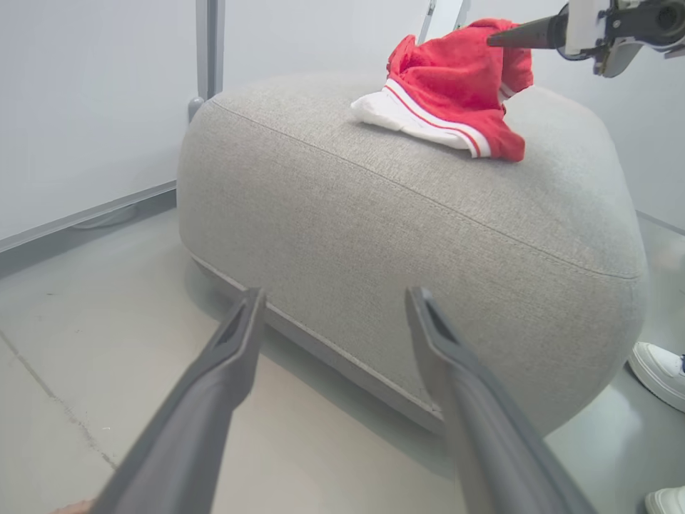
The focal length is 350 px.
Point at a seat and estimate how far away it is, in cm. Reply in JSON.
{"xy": [419, 235], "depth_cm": 31.7}
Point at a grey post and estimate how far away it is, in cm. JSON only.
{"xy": [209, 50], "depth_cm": 69.2}
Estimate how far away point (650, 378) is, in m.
0.636
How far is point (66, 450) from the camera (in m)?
0.393
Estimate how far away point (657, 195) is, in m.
1.155
